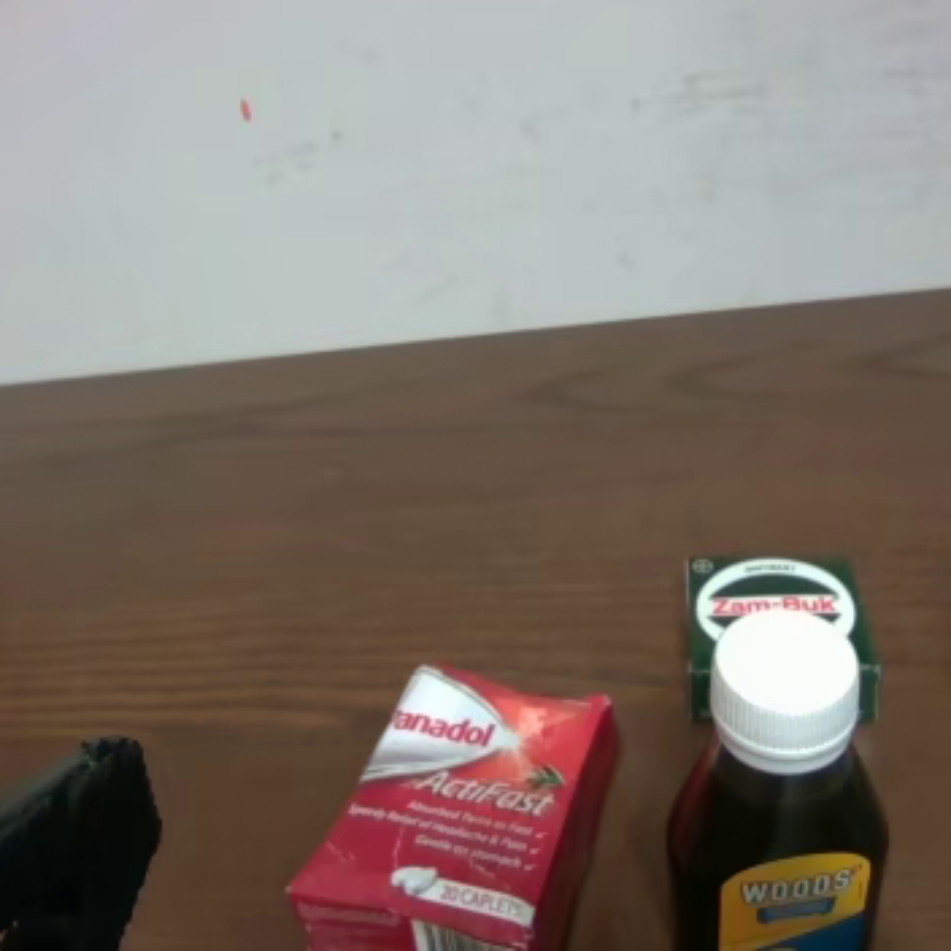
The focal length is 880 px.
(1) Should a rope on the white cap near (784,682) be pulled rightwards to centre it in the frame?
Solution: no
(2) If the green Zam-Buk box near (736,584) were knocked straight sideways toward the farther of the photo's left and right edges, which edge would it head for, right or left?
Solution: left
